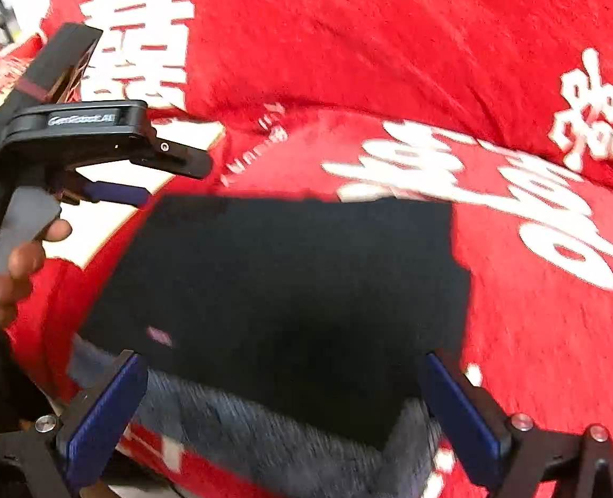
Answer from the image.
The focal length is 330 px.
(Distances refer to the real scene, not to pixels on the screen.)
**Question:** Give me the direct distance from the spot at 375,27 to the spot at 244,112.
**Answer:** 28.7 centimeters

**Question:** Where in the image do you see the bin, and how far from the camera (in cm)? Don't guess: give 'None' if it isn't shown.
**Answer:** None

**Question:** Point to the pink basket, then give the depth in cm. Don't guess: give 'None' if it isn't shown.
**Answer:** None

